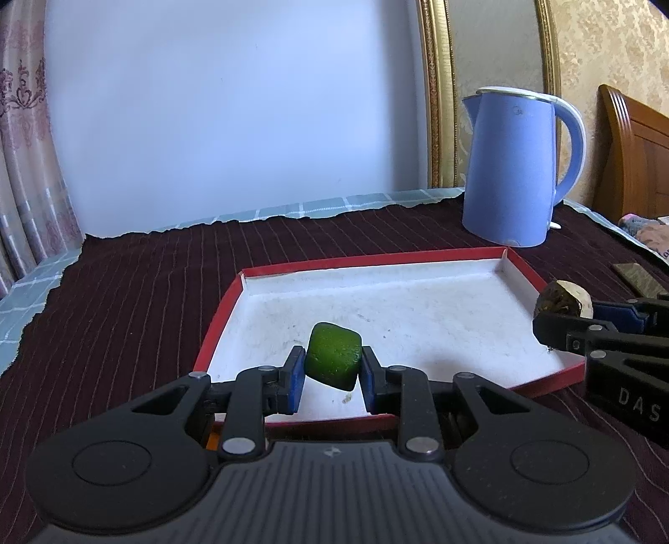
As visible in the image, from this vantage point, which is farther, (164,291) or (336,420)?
(164,291)

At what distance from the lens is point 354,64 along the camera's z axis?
68.8cm

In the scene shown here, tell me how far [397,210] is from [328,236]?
0.147 m

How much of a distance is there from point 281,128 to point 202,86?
267 millimetres

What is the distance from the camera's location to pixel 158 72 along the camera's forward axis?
662mm

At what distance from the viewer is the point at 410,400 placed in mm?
82

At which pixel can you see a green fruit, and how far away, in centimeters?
(333, 361), 13.8 centimeters

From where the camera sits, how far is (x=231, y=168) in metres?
0.835

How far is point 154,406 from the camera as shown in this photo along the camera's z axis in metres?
0.076

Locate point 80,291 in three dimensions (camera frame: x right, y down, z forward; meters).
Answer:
(-0.427, 0.021, 0.407)

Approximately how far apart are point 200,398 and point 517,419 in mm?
86

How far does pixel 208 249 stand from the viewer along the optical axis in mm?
482

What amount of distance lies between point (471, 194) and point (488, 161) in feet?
0.218

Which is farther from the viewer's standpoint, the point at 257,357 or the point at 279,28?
the point at 279,28

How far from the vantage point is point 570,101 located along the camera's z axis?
0.630m

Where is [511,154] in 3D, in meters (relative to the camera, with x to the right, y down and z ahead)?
(0.253, -0.176, 0.365)

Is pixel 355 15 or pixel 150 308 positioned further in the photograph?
pixel 355 15

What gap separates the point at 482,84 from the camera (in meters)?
0.616
